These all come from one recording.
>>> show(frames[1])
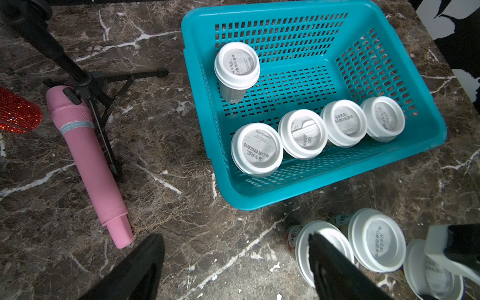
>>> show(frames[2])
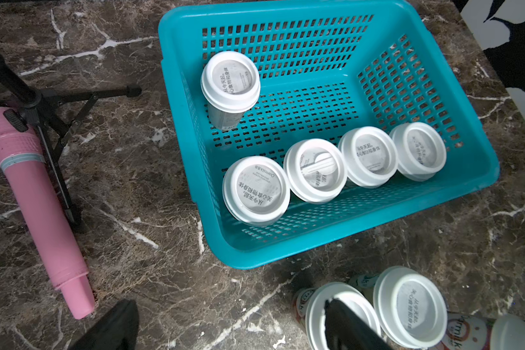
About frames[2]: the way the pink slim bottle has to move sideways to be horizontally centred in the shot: right.
